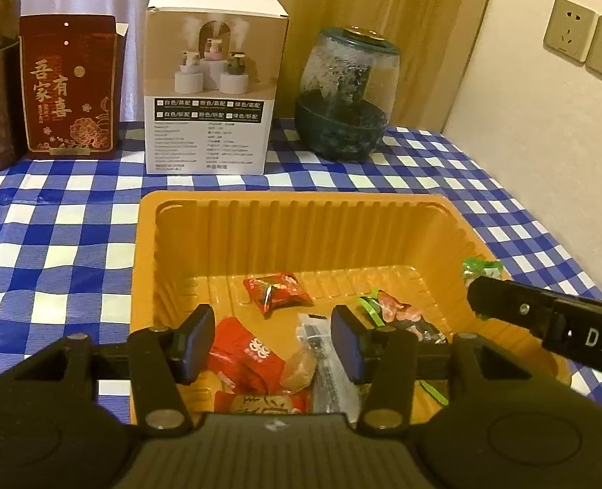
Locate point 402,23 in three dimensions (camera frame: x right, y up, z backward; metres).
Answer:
(0.166, 0.341, -0.496)

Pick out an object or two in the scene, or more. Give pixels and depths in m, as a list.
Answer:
- desk [9,255]: 0.246 m

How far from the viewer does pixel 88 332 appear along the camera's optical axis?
226 millimetres

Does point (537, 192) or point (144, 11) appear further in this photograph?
point (144, 11)

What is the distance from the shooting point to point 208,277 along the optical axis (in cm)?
29.6

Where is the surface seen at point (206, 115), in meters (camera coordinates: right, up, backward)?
(-0.096, 0.131, -0.354)

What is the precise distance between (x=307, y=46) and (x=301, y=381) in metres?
0.444

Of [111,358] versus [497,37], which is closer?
[111,358]

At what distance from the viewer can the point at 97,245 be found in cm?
28.6

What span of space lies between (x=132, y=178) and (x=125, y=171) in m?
0.017

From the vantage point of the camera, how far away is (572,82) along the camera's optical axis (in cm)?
40.6

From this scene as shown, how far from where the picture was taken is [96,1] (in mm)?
905

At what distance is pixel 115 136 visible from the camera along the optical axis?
0.381 meters

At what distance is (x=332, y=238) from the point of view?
1.037ft

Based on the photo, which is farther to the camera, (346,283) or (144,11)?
(144,11)

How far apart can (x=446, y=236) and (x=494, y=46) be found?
44.5 centimetres

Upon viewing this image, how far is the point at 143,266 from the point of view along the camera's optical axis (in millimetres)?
207

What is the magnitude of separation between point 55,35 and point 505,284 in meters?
0.417
